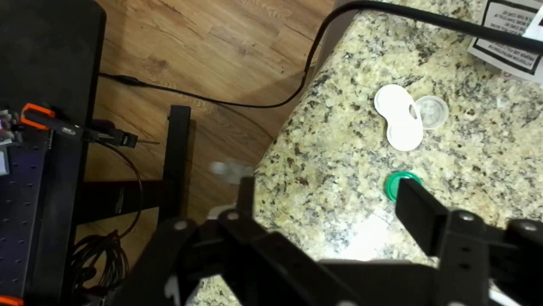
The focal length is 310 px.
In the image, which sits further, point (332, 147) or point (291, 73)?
point (291, 73)

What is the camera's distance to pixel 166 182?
1.056 m

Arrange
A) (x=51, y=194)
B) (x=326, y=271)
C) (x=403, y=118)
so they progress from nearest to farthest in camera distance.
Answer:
(x=326, y=271)
(x=403, y=118)
(x=51, y=194)

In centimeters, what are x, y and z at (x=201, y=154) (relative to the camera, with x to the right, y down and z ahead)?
(-26.7, -0.2, 118.6)

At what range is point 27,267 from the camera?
42.5 centimetres

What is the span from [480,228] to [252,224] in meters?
0.082

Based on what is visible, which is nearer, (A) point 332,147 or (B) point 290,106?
(A) point 332,147

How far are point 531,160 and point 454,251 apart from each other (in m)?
0.264

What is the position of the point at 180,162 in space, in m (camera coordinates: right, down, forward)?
(-0.334, 0.031, 1.140)

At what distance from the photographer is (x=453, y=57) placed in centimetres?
29.4

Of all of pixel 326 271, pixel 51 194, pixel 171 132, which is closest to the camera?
pixel 326 271

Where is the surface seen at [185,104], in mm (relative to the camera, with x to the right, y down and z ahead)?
(-330, -193, 1194)

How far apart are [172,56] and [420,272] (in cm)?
126.3

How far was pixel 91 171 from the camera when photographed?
119.8 centimetres

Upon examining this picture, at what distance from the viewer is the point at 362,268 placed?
0.094 meters

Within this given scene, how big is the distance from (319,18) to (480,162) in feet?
3.435

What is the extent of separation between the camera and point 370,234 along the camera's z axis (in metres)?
0.288

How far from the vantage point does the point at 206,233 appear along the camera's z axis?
0.116m

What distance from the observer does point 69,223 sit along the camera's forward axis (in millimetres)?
449

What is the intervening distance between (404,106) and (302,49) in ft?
3.184

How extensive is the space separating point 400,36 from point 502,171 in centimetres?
15.5

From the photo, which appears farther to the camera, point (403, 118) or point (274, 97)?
point (274, 97)

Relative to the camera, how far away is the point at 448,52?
29.5cm
